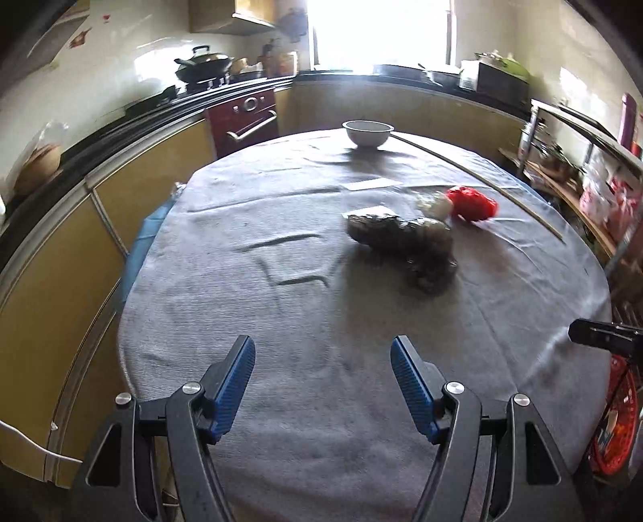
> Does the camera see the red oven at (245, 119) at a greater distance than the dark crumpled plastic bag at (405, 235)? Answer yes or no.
Yes.
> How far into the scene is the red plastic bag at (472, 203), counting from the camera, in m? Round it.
0.30 m, roughly.
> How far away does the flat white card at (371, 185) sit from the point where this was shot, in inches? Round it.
Depth: 16 in.
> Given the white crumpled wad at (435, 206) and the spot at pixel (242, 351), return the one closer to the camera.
Pretty sure it's the spot at pixel (242, 351).
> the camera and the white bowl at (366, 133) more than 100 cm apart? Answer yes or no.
No.
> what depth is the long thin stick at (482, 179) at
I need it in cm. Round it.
Close to 44 cm.
